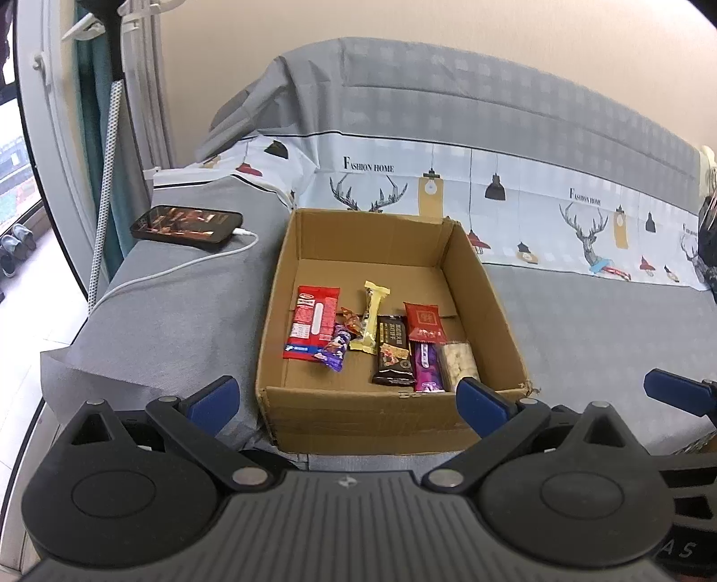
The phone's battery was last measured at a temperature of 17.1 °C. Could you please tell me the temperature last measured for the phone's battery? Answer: The phone's battery was last measured at 17.1 °C.
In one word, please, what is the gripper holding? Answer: Nothing
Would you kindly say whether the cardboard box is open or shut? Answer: The cardboard box is open at the top.
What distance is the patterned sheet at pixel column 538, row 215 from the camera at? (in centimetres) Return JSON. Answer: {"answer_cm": 73.2}
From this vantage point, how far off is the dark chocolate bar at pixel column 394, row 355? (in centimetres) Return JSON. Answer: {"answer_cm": 42.9}
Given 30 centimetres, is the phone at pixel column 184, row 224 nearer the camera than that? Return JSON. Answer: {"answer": false}
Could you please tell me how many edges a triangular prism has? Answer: Nine edges.
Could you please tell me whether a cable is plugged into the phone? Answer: Yes, a white one.
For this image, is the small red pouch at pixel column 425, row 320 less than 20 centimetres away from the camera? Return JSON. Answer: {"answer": false}
